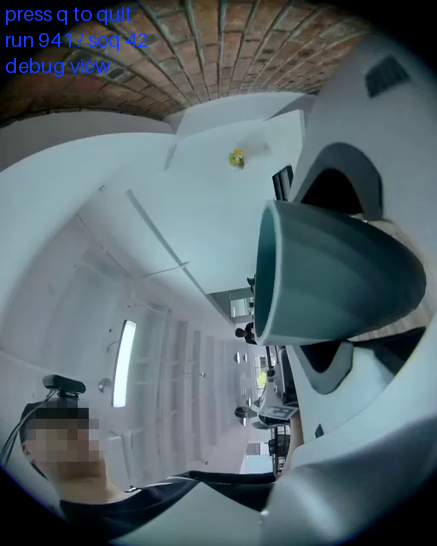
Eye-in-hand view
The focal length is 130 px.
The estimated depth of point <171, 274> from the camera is 6.8 feet.
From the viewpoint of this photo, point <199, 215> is 4.4 feet away.
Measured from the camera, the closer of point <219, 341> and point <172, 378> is point <172, 378>.
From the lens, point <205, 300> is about 9.4 feet away.
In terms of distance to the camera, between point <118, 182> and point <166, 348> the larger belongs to point <166, 348>.
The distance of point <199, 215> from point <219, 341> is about 18.2 feet.
